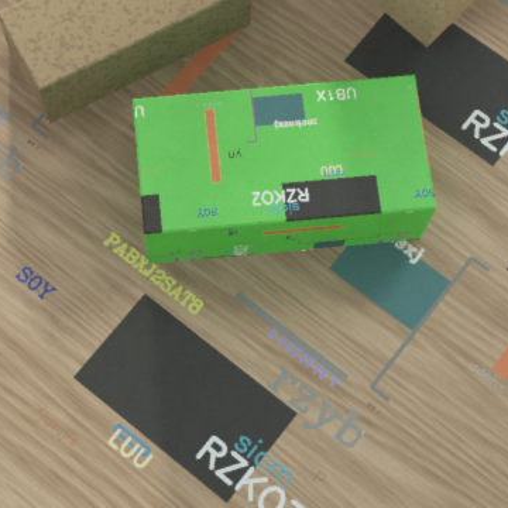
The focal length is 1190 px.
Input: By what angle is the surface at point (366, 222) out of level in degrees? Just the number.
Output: 90
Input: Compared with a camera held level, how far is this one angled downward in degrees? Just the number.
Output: 72
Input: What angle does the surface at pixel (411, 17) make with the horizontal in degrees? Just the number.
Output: 90
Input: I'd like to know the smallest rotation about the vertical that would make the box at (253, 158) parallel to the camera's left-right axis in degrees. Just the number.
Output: 6
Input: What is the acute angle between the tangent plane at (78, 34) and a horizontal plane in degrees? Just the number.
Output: 0
